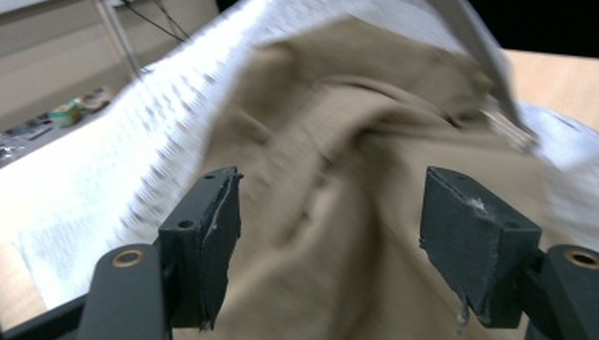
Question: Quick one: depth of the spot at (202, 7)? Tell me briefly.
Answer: Along the camera's viewing axis, the spot at (202, 7) is 64.7 in out.

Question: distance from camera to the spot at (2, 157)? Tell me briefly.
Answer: The spot at (2, 157) appears at a camera distance of 70.6 in.

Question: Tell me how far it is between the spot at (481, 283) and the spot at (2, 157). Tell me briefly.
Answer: Going straight from the spot at (481, 283) to the spot at (2, 157) covers 92.0 in.

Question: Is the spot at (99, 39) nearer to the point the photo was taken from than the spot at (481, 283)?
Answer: no

